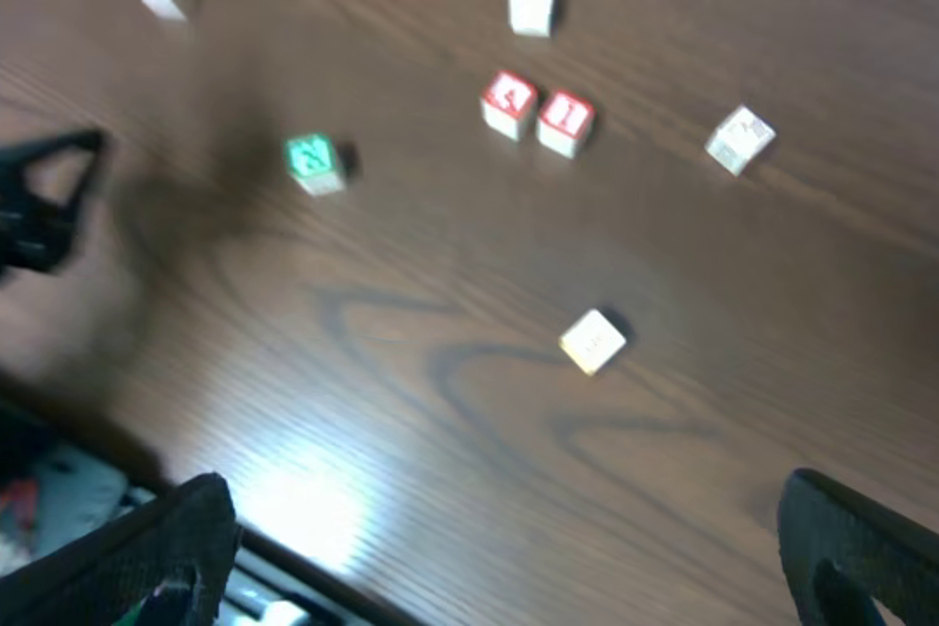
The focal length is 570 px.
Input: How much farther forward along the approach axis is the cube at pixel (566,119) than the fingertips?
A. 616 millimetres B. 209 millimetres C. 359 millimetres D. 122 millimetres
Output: C
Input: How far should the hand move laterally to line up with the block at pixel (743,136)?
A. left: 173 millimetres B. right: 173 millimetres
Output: B
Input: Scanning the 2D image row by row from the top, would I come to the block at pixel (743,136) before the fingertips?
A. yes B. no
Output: A
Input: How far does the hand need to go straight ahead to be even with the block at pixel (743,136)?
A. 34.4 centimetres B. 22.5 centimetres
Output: A
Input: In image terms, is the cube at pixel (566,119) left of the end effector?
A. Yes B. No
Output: B
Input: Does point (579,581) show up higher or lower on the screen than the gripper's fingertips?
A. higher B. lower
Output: B
